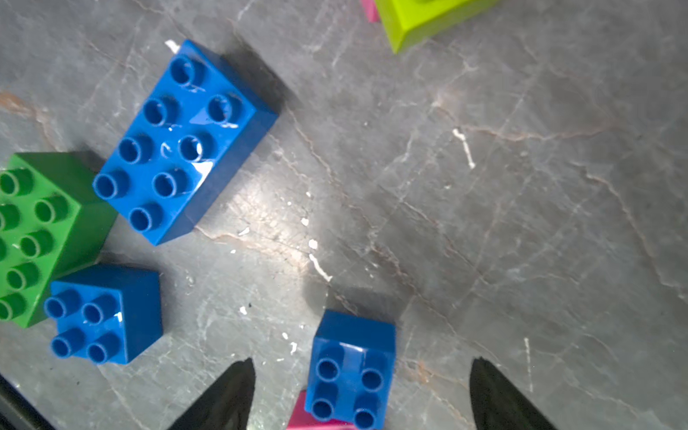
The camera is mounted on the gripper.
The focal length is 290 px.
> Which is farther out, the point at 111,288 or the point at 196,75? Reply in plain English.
It's the point at 111,288.
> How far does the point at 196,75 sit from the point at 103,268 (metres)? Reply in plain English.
Close to 0.097 metres.
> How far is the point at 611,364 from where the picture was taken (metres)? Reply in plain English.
Its depth is about 0.111 metres.
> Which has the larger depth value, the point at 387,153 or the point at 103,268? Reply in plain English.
The point at 103,268 is farther.
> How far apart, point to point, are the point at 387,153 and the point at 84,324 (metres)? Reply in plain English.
About 0.141 metres, straight-line.
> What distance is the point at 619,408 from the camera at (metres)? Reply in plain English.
Its depth is about 0.114 metres.
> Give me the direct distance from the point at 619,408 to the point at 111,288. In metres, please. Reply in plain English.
It comes to 0.213 metres.
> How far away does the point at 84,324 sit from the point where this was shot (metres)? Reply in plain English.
It's roughly 0.129 metres from the lens.
